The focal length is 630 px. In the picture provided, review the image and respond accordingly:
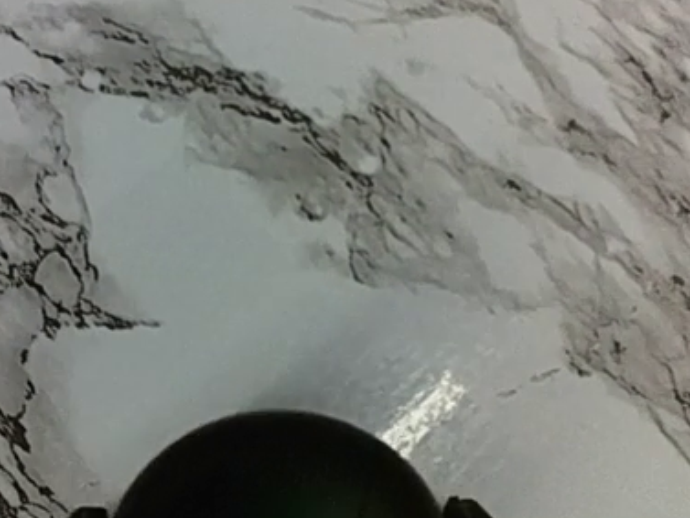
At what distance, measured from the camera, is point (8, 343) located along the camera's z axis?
111 millimetres

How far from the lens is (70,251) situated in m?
0.118

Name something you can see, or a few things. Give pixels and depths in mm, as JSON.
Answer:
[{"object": "charging case", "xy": [279, 507], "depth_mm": 81}]

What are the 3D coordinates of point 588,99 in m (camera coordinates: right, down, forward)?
(0.057, -0.036, 0.136)

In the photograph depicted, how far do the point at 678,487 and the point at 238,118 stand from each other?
118 millimetres

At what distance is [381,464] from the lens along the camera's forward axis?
8.6 centimetres

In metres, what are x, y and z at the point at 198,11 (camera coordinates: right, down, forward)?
(-0.034, -0.059, 0.140)

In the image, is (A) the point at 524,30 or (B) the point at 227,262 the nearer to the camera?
(B) the point at 227,262

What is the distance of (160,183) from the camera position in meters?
0.124

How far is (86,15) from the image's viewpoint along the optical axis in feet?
0.456

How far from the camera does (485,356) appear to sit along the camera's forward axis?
4.54 inches

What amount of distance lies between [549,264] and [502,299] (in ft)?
0.042

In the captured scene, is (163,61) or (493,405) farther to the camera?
(163,61)

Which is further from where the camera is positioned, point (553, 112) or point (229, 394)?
point (553, 112)

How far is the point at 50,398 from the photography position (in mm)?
108

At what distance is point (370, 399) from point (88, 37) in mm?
106

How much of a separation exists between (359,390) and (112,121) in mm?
77

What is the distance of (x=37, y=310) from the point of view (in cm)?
11.4
